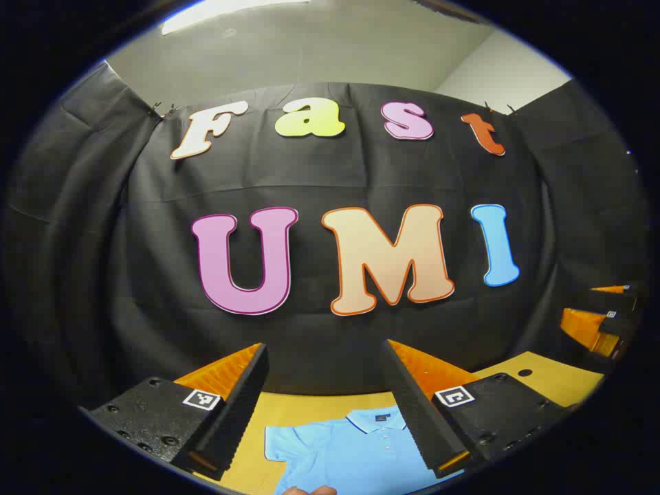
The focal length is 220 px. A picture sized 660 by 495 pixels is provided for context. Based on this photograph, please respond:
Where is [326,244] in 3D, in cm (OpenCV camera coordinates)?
(-0.9, -0.9, 53.4)

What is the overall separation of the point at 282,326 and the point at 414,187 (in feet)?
1.801

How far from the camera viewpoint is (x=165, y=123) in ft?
2.042

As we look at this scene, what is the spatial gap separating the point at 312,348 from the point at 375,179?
0.540 m

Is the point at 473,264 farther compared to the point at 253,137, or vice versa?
the point at 253,137

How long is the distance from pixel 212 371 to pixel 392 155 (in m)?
0.686

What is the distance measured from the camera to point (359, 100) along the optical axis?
63.8 cm

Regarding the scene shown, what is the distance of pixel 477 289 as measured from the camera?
509 millimetres

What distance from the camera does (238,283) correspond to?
521 mm

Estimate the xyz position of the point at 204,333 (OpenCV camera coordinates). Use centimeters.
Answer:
(-34.9, 27.2, 49.7)

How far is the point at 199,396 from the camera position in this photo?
0.186 feet

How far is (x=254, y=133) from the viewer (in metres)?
0.614

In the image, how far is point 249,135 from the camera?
2.011 feet

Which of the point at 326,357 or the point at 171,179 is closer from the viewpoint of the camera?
the point at 326,357

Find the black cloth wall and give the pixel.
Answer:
(91,274)

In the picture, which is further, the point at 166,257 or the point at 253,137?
the point at 253,137

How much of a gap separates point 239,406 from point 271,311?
0.461 metres

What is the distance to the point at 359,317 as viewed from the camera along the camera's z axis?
1.677 ft
